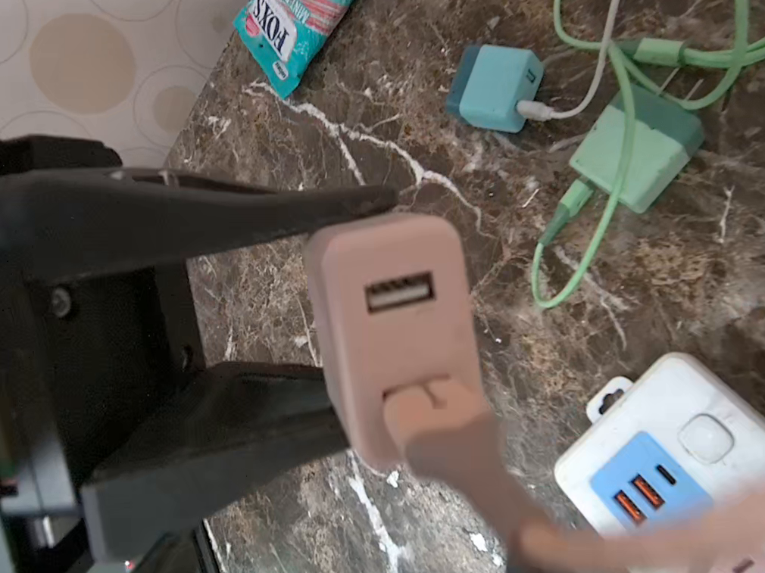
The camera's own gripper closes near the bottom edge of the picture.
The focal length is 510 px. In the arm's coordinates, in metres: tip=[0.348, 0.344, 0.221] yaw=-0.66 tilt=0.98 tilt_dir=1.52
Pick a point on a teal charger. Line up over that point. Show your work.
Teal charger: at (492, 86)
Spot straight below the gripper: (604, 476)
Error right in the image: about -0.033 m
Error up in the image: about 0.199 m
Image right, in the arm's axes = (cos(yaw), sin(yaw)) = (cos(-0.66), sin(-0.66)) = (0.790, -0.613)
Image up, in the arm's axes = (-sin(yaw), cos(yaw)) = (0.613, 0.790)
Move = error right * image right + error up * image up = -0.033 * (0.790, -0.613) + 0.199 * (0.613, 0.790) = (0.096, 0.177) m
New position = tip + move = (0.348, 0.344) + (0.096, 0.177) = (0.444, 0.521) m
Distance to move = sqrt(0.096^2 + 0.177^2) = 0.201 m
Lined up before moving (within 0.02 m)? 0.201 >= 0.02, so no
